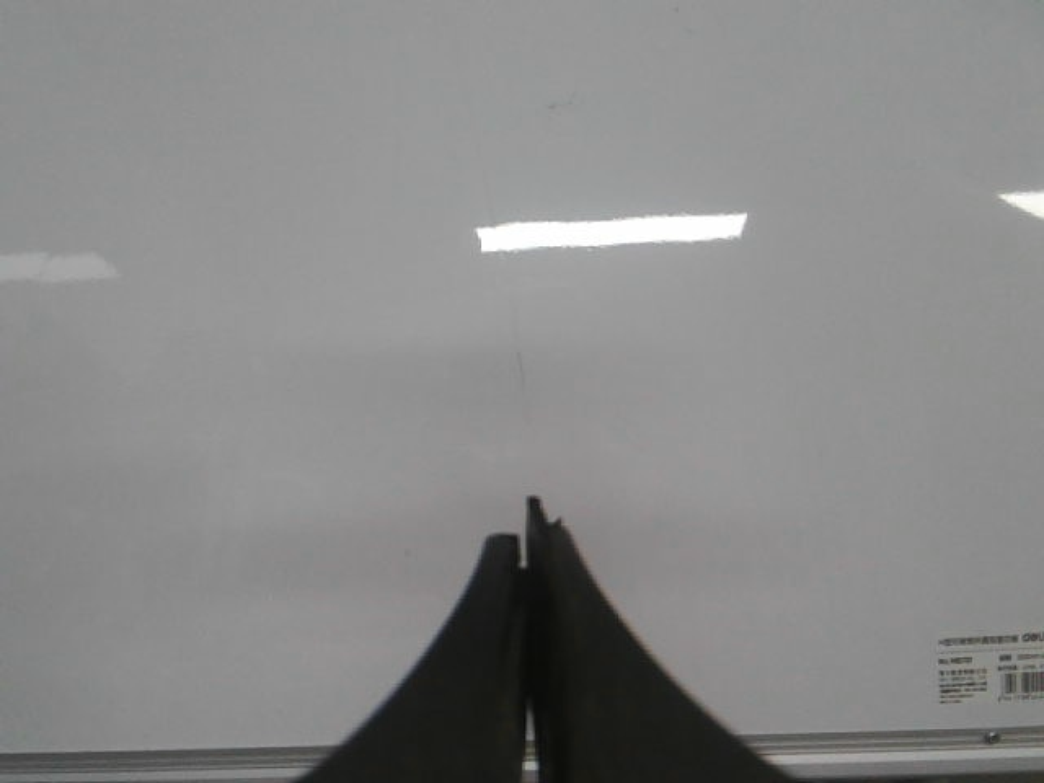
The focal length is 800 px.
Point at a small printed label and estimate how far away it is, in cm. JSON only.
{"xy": [994, 666], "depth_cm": 29.3}
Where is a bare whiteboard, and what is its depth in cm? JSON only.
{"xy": [247, 410], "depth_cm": 30.5}
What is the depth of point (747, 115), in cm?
29.3
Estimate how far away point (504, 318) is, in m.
0.30
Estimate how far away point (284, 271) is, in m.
0.30
